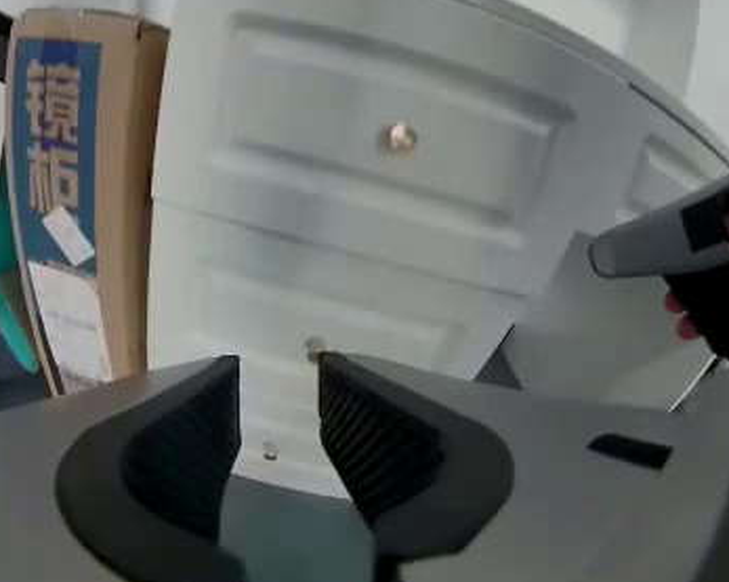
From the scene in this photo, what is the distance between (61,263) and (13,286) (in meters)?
0.174

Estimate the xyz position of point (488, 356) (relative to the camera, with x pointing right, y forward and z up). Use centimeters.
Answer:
(14.1, 37.6, -7.6)

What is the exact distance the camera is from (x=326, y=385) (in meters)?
0.108

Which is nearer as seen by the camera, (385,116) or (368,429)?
(368,429)

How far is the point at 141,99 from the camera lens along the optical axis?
0.178 meters

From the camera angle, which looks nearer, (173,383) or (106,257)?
(173,383)

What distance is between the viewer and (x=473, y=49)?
0.189 m

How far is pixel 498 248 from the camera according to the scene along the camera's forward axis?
11.15 inches

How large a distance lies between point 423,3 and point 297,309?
285 mm

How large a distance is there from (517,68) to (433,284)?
0.196m

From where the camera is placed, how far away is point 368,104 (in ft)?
0.671

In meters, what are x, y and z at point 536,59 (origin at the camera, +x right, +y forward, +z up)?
(0.142, 0.197, 0.162)

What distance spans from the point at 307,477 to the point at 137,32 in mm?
643

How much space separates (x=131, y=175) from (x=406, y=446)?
27.7cm

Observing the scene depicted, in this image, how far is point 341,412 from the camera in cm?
10.3

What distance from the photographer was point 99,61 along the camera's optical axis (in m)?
0.145

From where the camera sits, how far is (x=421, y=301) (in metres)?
0.319

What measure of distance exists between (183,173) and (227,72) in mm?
92

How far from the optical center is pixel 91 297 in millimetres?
269

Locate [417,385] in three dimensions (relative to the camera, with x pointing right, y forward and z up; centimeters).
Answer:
(1.4, 9.0, -2.6)

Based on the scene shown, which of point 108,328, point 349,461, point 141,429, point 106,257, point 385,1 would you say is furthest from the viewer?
point 108,328

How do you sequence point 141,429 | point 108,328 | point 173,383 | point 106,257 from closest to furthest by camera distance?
point 141,429 < point 173,383 < point 106,257 < point 108,328

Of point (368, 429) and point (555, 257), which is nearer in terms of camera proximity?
point (368, 429)
